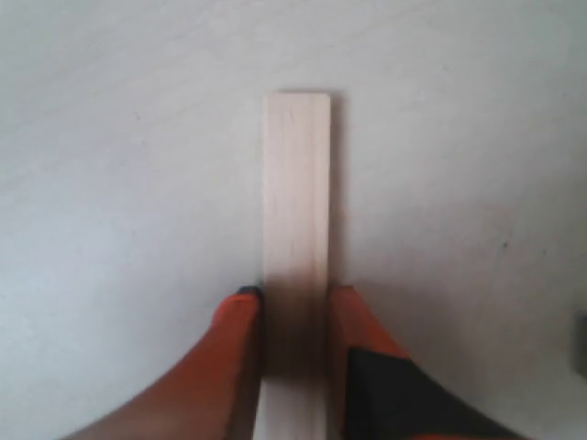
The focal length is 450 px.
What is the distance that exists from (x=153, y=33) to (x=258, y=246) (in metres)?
0.069

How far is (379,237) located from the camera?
134 mm

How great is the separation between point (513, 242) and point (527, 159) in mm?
25

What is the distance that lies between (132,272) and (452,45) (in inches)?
4.53

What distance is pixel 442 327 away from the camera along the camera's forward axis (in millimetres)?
134

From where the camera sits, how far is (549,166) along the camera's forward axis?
0.134 meters

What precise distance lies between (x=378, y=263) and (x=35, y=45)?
0.118 meters

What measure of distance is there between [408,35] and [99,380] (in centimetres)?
13.6

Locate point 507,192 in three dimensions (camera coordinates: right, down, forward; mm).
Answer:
(64, -2, 134)

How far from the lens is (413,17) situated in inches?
5.22

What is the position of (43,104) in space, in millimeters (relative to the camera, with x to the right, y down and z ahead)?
(-72, -28, 131)

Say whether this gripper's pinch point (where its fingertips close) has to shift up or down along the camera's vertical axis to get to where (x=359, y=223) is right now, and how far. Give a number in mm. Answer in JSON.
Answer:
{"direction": "up", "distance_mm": 25}

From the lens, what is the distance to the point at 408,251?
134 mm

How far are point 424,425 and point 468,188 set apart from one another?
0.287 feet

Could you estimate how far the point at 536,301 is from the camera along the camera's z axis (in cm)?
13.5

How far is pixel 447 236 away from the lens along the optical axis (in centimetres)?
13.4

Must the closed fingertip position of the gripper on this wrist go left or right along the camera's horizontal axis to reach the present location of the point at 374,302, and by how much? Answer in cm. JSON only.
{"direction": "right", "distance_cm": 2.3}

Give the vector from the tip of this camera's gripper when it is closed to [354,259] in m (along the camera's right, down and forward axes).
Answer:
(0.017, -0.014, 0.014)

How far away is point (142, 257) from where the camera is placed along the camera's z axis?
0.133 metres

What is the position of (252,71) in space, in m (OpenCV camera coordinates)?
(-0.011, -0.038, 0.132)

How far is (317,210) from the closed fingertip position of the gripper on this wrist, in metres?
0.029

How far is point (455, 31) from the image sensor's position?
13.3cm
